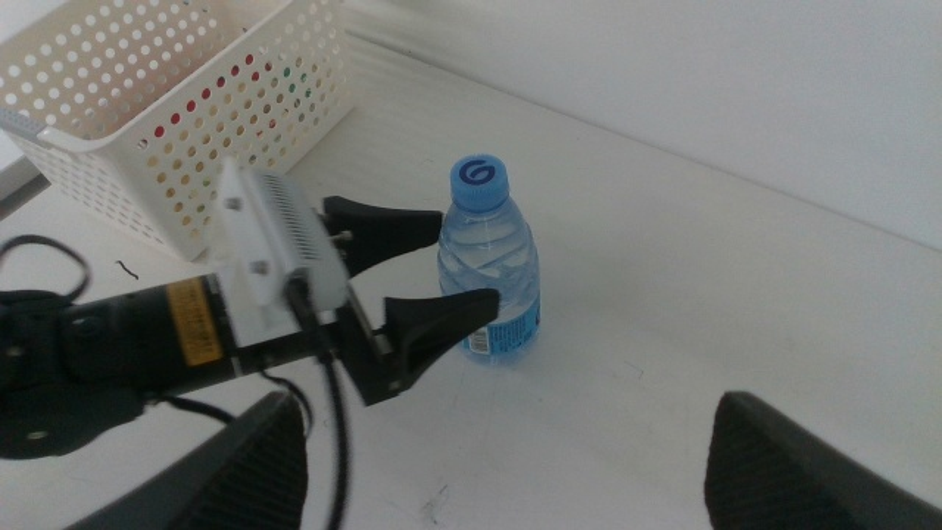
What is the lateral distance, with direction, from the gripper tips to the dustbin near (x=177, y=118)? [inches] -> Estimate: 9 inches left.
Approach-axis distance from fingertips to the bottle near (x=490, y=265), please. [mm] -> It's 261 millimeters.
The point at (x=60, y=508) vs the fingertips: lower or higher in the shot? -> The point at (x=60, y=508) is lower in the shot.
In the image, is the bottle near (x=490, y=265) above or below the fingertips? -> The bottle near (x=490, y=265) appears above the fingertips in the image.
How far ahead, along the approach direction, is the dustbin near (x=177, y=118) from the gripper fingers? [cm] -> 38 centimeters or so.
